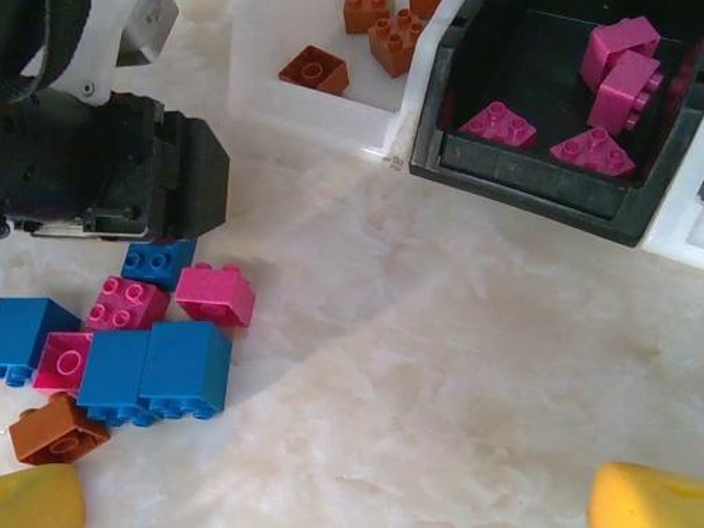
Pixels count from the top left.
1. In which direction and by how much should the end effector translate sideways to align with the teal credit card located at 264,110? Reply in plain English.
I don't see a teal credit card.
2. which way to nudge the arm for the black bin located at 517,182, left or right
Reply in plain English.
That's right.
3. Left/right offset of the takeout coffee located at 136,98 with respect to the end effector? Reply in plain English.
I'd need a view that shows the takeout coffee, and this one doesn't.
